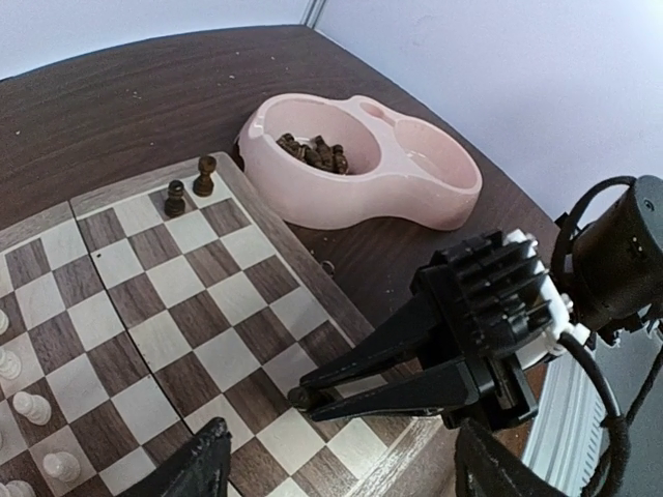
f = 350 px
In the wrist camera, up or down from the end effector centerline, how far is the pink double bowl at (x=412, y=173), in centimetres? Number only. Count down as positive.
-2.5
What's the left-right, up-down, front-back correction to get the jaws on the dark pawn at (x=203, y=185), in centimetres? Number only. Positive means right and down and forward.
-10.7, -3.5, 18.4
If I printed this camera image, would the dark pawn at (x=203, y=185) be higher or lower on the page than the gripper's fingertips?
higher
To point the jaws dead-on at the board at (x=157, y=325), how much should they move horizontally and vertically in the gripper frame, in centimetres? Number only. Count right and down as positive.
-11.1, 2.6
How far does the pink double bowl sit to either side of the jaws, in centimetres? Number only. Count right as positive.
6.9
